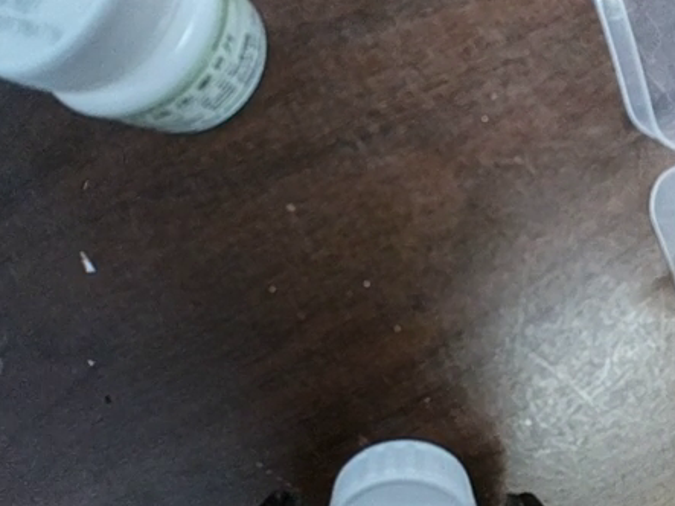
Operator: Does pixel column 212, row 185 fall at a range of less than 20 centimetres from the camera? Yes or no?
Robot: yes
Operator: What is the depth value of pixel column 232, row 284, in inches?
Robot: 3.8 inches
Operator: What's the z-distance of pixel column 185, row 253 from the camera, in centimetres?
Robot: 9.7 centimetres
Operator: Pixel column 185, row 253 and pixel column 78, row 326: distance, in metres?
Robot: 0.031 metres
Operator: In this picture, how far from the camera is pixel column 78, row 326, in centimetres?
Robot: 10.1 centimetres
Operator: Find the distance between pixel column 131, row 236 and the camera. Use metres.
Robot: 0.097 metres
